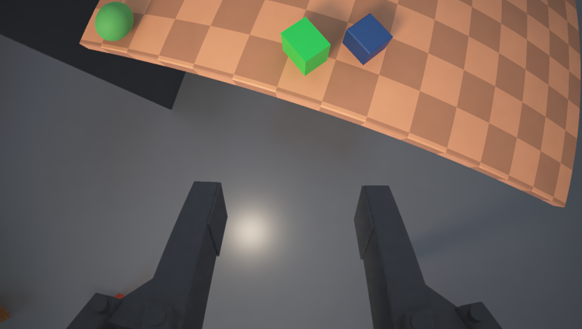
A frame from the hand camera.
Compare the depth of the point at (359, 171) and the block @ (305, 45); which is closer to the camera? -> block @ (305, 45)
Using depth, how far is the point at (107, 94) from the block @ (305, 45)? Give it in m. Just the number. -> 1.449
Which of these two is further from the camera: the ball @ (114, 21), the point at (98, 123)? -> point at (98, 123)
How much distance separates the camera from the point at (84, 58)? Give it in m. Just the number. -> 0.643
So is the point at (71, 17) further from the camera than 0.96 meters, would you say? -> No
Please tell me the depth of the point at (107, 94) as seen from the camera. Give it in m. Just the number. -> 1.320
